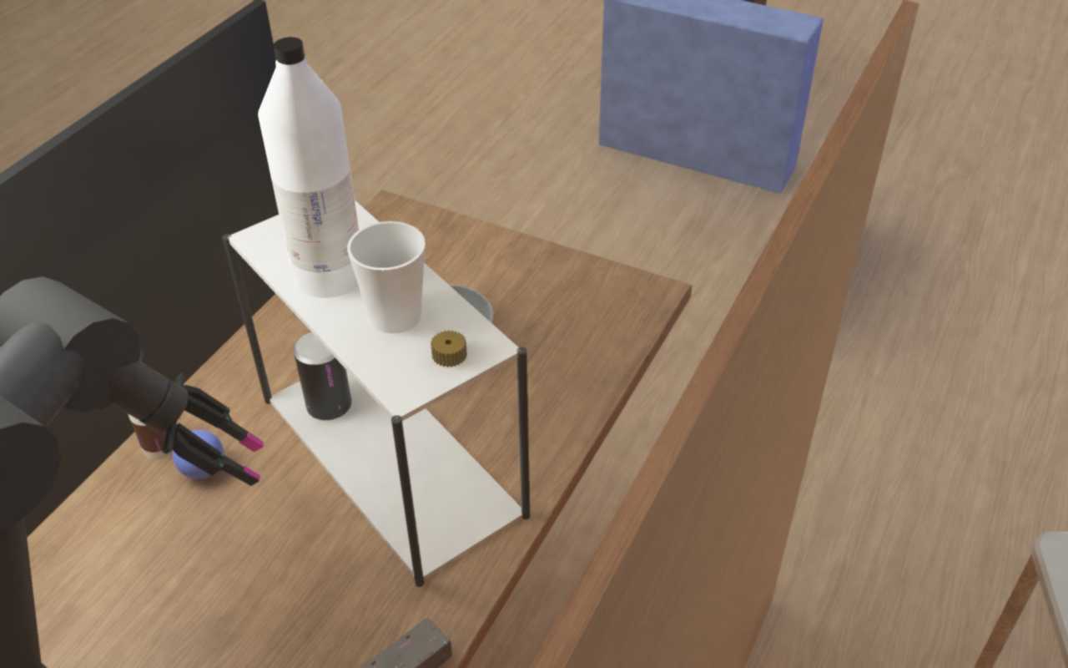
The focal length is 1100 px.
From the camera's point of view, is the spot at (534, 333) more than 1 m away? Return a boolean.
true
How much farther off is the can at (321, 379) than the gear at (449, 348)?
0.29 m
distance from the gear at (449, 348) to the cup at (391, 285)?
0.09 m
